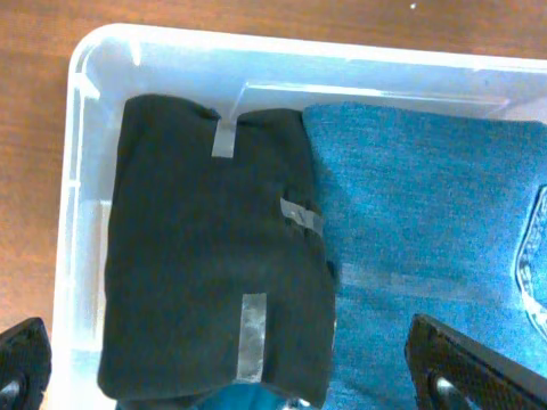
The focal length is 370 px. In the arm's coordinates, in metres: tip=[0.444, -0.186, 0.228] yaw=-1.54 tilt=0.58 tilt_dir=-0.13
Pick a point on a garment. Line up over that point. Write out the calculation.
Garment: pixel (209, 246)
Where the gripper would land: (210, 294)
Error right in the picture ≈ 0.000 m
Error up in the picture ≈ 0.024 m
Picture right, in the arm's axes = (cos(yaw), sin(yaw)) = (cos(-1.54), sin(-1.54)) = (0.031, -1.000)
Picture up, in the arm's axes = (-sin(yaw), cos(yaw)) = (1.000, 0.031)
Move = error right × picture right + error up × picture up = 0.000 × (0.031, -1.000) + 0.024 × (1.000, 0.031) = (0.024, 0.001) m
Goal = tip + move = (0.444, -0.186) + (0.024, 0.001) = (0.468, -0.185) m
Length of the move = √(0.024² + 0.001²) = 0.024 m
Already lined up (within 0.02 m)? 0.024 ≥ 0.02, so no
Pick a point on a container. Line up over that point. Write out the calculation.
Container: pixel (242, 73)
Where the gripper would land: (210, 294)
Error right in the picture ≈ 0.020 m
Error up in the picture ≈ 0.132 m
Picture right, in the arm's axes = (cos(yaw), sin(yaw)) = (cos(-1.54), sin(-1.54)) = (0.031, -1.000)
Picture up, in the arm's axes = (-sin(yaw), cos(yaw)) = (1.000, 0.031)
Move = error right × picture right + error up × picture up = 0.020 × (0.031, -1.000) + 0.132 × (1.000, 0.031) = (0.133, -0.016) m
Goal = tip + move = (0.444, -0.186) + (0.133, -0.016) = (0.577, -0.202) m
Length of the move = √(0.133² + (-0.016)²) = 0.134 m
Already lined up (within 0.02 m)? 0.134 ≥ 0.02, so no
